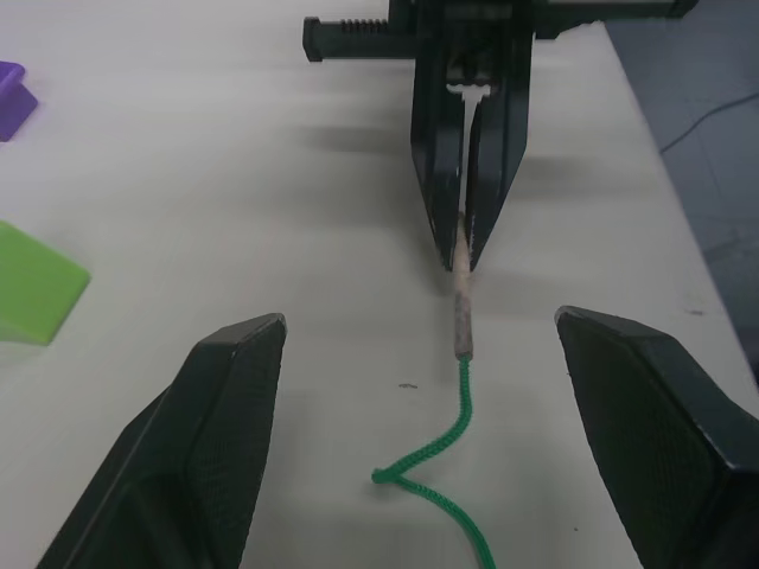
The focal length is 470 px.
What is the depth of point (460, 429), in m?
0.12
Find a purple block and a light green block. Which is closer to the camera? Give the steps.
Purple block: pixel (17, 101), depth ≈ 21.8 cm
Light green block: pixel (43, 285), depth ≈ 15.0 cm
Compare the depths: 15.0 < 21.8
Closer: light green block
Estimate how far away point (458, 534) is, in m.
0.11
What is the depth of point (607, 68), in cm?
21.9
